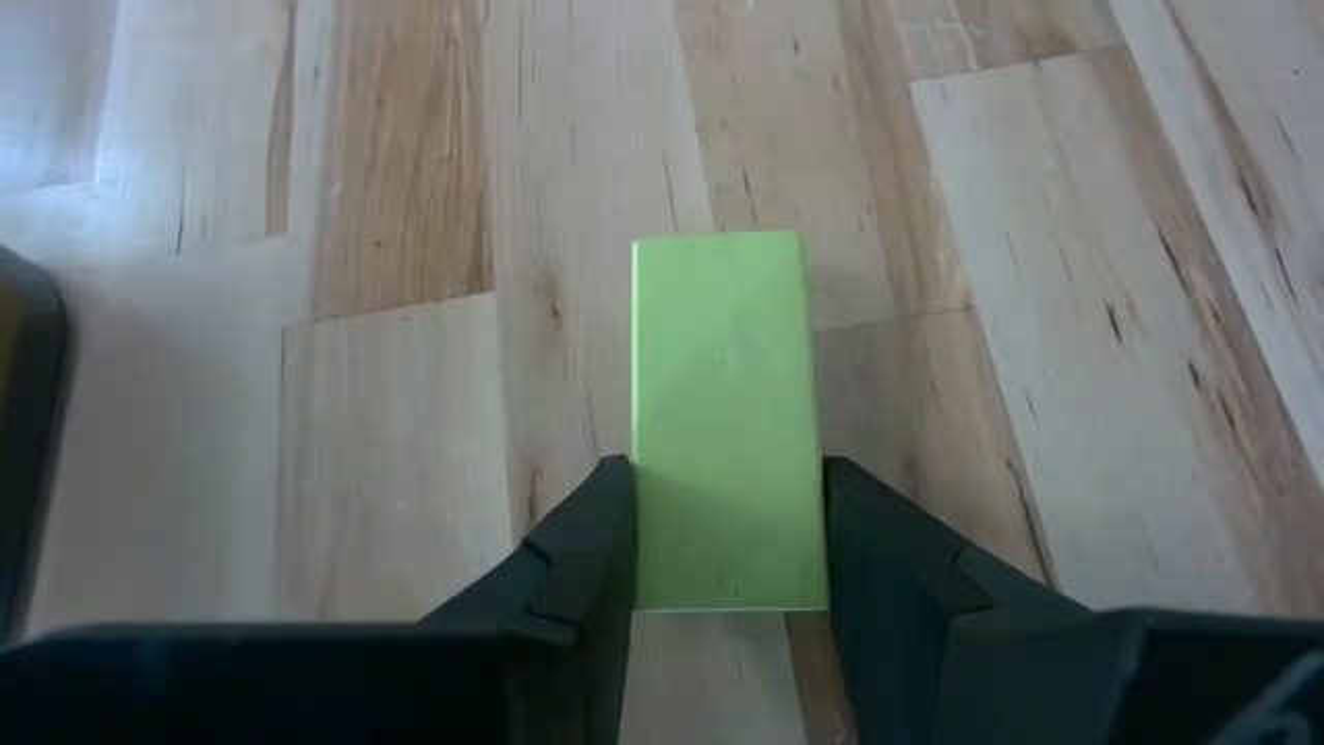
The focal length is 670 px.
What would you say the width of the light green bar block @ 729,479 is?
roughly 2.6 cm
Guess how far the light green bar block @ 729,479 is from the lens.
9.6 cm or so.
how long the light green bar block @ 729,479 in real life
Roughly 5.5 cm.
